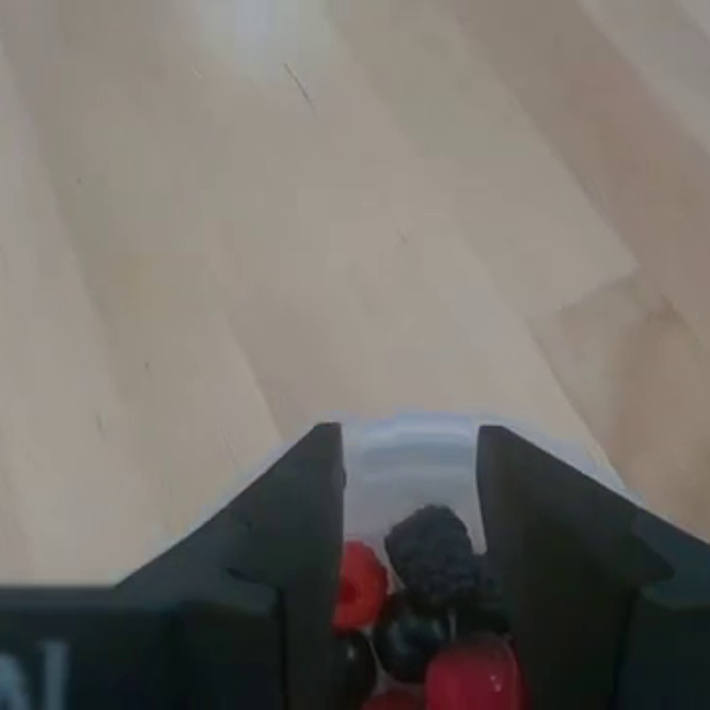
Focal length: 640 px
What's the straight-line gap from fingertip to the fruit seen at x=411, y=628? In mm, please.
79 mm
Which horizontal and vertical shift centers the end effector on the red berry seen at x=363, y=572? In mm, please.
10 mm to the left, 61 mm down
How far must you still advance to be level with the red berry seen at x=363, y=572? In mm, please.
45 mm
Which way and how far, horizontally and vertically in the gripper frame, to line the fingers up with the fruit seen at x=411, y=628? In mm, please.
2 mm to the right, 71 mm down
